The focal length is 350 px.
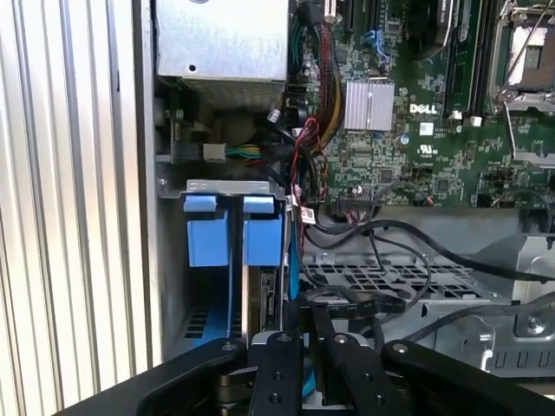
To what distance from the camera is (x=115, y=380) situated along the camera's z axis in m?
0.36

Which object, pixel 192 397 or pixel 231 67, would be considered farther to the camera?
pixel 231 67

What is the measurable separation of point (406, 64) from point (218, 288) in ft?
0.89

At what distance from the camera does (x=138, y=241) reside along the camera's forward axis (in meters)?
0.34

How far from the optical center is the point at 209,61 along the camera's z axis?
16.4 centimetres

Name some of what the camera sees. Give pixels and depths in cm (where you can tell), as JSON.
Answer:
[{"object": "black wire", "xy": [373, 303]}, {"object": "disk", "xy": [261, 238], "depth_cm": 19.0}]

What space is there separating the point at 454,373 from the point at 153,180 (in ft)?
0.49

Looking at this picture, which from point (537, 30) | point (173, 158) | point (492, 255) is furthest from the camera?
point (537, 30)

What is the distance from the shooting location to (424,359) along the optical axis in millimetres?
90

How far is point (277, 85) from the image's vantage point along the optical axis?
0.586ft

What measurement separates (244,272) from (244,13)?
0.14m

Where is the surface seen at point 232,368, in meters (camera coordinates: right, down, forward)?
(-0.012, 0.044, 0.097)

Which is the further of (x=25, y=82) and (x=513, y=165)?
(x=513, y=165)

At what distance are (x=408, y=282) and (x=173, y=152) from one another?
0.23 meters

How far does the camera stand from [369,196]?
33.1 cm

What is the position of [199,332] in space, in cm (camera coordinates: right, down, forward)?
(-5.6, 8.8, 25.0)

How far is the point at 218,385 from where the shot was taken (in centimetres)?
9.4

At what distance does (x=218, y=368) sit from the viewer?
0.09m
